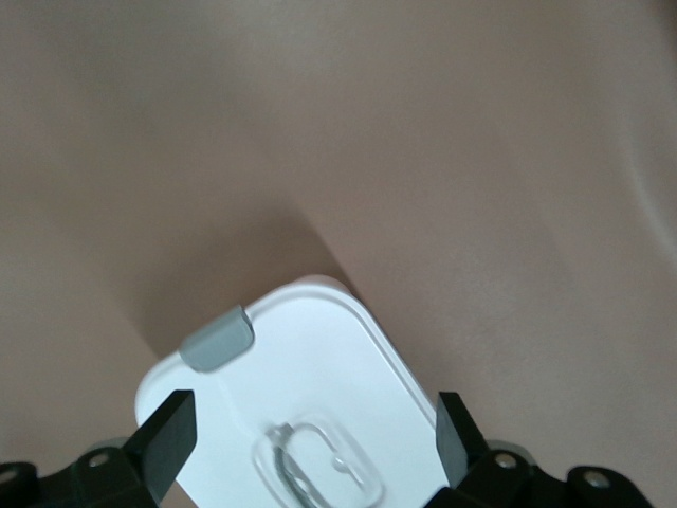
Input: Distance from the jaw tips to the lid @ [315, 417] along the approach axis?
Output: 18.6 cm
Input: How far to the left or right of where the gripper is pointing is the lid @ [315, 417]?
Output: left by 1.3 cm
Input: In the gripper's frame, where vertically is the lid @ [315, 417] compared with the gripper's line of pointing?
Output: down by 9.3 cm
